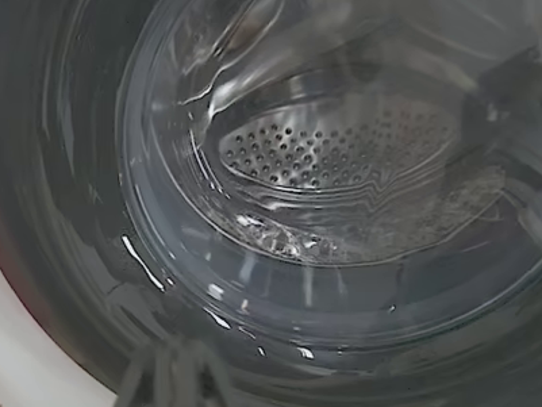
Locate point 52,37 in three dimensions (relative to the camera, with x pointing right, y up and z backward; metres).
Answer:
(-0.127, 0.096, -0.373)

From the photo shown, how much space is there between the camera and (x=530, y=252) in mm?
443

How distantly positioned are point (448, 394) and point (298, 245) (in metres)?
0.148

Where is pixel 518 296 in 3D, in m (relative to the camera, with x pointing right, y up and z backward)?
(0.161, -0.063, -0.449)

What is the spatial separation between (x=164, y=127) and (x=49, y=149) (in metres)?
0.076

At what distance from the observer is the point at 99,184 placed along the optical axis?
1.391ft

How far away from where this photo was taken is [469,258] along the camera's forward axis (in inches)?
18.37

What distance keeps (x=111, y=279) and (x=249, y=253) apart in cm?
10.4

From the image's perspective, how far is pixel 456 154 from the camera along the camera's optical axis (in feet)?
1.453

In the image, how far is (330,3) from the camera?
1.324 feet

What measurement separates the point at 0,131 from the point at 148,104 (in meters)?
0.094

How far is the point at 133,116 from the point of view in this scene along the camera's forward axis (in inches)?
16.48

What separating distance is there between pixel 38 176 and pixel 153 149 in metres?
0.078

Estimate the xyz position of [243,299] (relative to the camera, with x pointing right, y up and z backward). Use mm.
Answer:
(-21, -72, -480)

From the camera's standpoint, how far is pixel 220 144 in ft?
1.470

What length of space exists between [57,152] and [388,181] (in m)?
0.222

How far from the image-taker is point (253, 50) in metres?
0.421

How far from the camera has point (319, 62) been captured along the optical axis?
424mm
